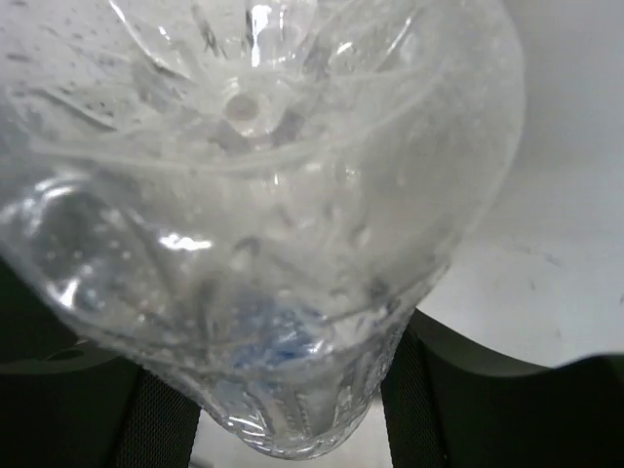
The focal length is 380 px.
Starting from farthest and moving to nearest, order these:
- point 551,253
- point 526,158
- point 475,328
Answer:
point 475,328 > point 551,253 > point 526,158

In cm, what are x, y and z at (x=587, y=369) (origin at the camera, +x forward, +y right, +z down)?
(3.3, 2.4, 1.1)

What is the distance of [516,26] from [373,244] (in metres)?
0.120

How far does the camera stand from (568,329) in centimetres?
27.4

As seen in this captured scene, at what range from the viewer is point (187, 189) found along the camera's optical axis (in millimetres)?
191

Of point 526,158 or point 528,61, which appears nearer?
point 528,61

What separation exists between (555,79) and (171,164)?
0.185 meters

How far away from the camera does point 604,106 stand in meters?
0.174

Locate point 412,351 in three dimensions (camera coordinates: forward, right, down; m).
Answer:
(0.079, 0.021, 0.023)

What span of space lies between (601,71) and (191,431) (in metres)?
0.212

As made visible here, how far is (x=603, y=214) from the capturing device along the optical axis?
8.21 inches

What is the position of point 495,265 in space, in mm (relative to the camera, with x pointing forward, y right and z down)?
(254, 123, 17)

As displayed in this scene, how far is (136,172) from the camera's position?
191 millimetres

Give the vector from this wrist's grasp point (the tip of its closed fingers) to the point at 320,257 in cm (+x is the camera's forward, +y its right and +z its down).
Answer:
(5.6, 1.1, -0.7)

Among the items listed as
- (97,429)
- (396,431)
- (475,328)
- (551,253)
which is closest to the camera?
(97,429)

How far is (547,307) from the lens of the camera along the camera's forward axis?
0.874 ft

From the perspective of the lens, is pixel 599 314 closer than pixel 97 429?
No

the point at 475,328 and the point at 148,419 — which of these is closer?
the point at 148,419

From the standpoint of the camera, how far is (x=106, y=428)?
61mm

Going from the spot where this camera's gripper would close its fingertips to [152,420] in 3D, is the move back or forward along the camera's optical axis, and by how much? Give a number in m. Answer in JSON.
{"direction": "back", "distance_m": 0.073}

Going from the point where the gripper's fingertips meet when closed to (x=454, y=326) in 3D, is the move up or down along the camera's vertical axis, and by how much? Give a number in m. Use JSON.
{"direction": "down", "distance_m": 0.053}

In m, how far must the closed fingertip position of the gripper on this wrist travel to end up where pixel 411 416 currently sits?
0.079

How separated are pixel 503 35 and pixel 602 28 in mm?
37

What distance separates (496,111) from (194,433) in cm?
18.8

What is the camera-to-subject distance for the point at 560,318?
27.0cm

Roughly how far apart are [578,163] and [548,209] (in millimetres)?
31

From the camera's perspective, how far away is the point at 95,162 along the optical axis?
19.2 cm
